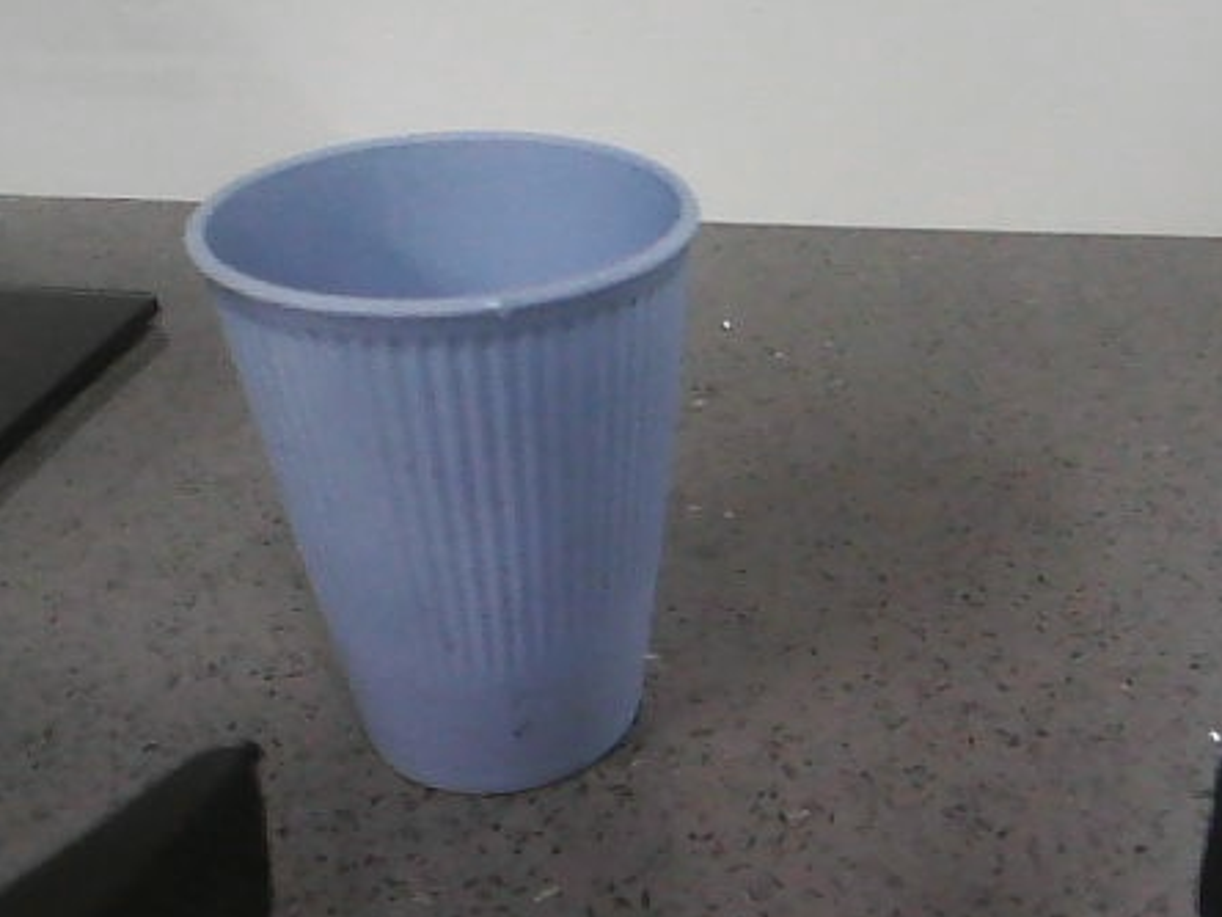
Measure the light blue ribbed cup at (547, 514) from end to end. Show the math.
Actual size ≈ 12.2 cm
Edge pixels: (410, 138), (626, 727)
Apparent size = √((626 − 410)² + (727 − 138)²) = 627 px
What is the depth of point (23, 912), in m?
0.079
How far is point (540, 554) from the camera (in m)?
0.226
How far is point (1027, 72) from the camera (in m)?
0.501
